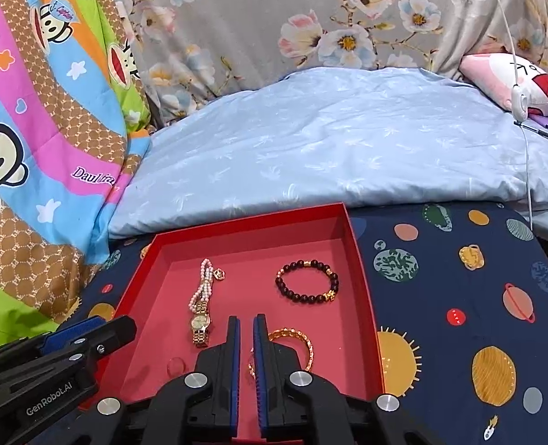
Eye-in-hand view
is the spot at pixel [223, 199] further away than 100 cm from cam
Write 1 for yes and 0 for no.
0
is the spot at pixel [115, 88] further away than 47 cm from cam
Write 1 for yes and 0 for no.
1
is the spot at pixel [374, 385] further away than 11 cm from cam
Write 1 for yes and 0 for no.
1
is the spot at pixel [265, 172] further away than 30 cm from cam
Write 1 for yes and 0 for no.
1
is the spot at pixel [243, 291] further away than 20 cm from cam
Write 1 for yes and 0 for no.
1
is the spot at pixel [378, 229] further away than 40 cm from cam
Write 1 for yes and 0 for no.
0
